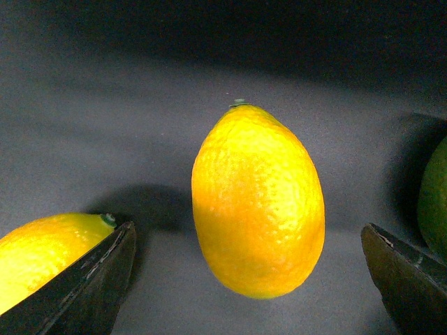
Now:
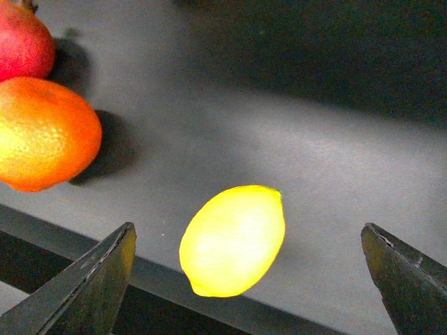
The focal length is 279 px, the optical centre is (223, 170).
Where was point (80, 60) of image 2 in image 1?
out of view
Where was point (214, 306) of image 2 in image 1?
out of view
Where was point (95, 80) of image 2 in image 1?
out of view
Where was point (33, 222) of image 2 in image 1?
out of view
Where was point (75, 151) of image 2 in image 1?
out of view
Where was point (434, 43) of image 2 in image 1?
out of view
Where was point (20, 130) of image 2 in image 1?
out of view
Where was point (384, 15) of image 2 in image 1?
out of view
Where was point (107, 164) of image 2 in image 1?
out of view
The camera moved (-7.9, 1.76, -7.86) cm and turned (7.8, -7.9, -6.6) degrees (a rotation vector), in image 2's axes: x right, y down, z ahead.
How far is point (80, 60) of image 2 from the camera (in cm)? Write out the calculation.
Same point in image 1: out of view, so can't triangulate
Depth ≈ 28.4 cm
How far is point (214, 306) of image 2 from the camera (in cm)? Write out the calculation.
Same point in image 1: out of view, so can't triangulate
Depth ≈ 23.3 cm
